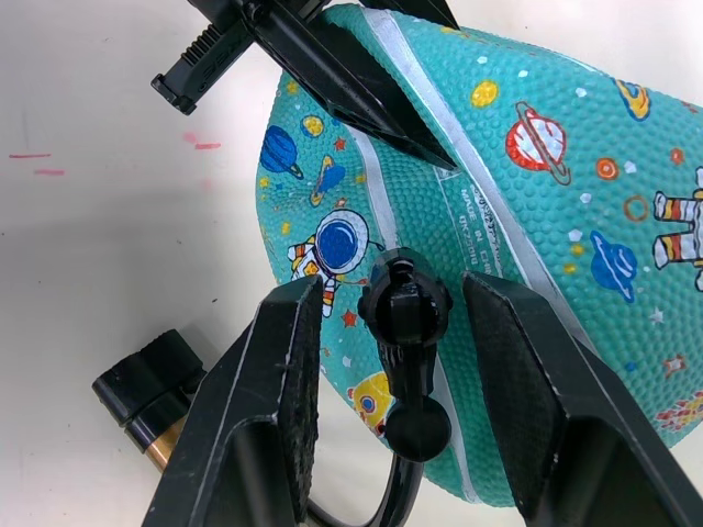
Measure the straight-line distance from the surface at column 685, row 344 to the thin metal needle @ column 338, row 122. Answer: not in this picture
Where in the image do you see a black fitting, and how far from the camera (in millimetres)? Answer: column 404, row 302, 89 millimetres
